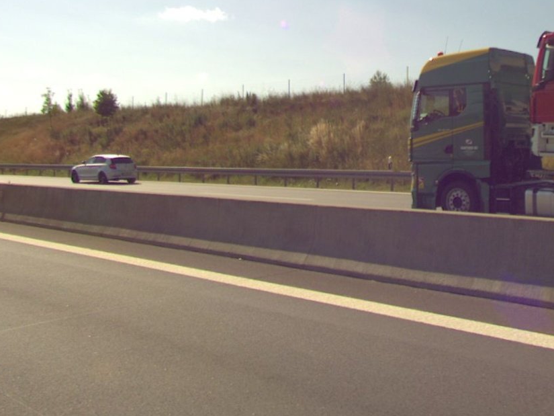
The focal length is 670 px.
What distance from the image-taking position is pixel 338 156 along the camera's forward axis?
3355cm

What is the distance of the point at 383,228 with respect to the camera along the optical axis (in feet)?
24.8

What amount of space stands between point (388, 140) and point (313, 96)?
1109 cm

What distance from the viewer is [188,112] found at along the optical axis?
51.0 metres

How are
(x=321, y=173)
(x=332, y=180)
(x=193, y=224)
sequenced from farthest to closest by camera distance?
(x=332, y=180) → (x=321, y=173) → (x=193, y=224)

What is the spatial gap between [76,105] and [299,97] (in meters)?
34.1

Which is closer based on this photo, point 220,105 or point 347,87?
point 347,87

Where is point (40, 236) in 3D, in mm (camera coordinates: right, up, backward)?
(-4037, -450, -12298)

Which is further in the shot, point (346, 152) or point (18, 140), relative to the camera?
point (18, 140)

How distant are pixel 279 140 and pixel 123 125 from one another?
22.4m

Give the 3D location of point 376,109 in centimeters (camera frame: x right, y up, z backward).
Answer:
(563, 536, -3710)

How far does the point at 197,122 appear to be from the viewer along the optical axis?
46877 millimetres

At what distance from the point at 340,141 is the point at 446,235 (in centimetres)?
2799

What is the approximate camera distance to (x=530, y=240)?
6.27 m

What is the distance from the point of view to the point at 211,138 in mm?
44227

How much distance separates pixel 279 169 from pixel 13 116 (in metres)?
51.4

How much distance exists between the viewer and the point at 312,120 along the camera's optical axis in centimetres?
3925

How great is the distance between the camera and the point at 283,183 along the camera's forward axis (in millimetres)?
29812

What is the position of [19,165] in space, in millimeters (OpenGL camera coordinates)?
(-20696, 3519, -57313)

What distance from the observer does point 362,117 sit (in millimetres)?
35901

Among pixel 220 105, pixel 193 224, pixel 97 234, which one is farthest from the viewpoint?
pixel 220 105

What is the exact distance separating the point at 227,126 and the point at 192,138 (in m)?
2.75

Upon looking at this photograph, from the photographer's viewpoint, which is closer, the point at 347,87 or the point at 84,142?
the point at 347,87
